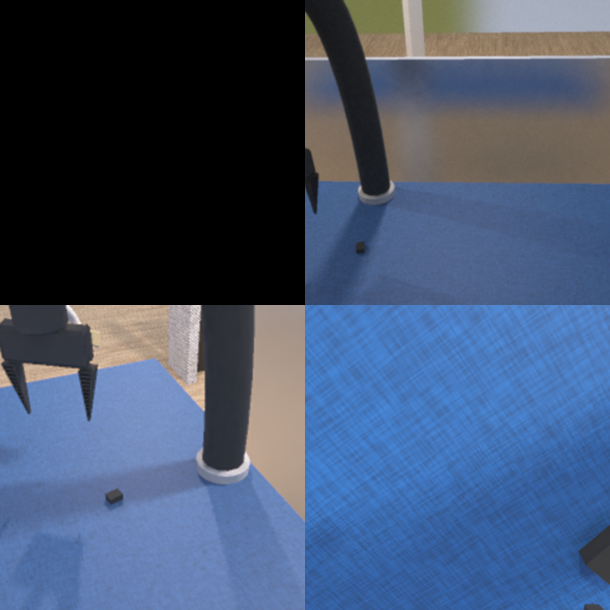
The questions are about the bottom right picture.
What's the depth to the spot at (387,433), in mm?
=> About 202 mm
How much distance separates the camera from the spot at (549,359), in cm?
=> About 19.6 cm
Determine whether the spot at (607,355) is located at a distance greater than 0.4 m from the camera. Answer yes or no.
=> No
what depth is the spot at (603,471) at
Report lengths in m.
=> About 0.217 m
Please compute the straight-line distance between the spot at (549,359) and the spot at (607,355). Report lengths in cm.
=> About 2.2 cm
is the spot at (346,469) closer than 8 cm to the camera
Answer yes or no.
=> No
